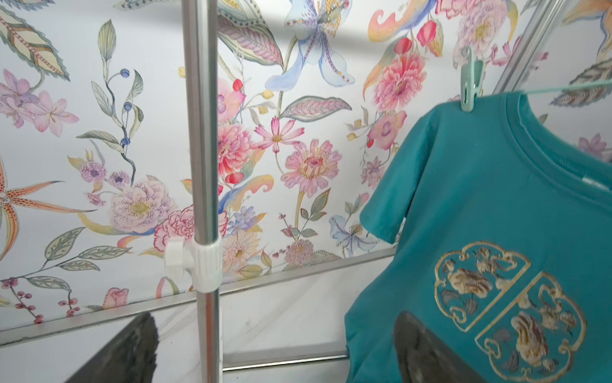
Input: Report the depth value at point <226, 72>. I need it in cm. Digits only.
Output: 41.7
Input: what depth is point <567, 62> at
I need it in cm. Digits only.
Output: 63.2
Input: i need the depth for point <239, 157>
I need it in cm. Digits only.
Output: 51.3
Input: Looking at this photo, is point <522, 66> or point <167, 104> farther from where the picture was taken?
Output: point <522, 66>
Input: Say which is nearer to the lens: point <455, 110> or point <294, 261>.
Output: point <455, 110>
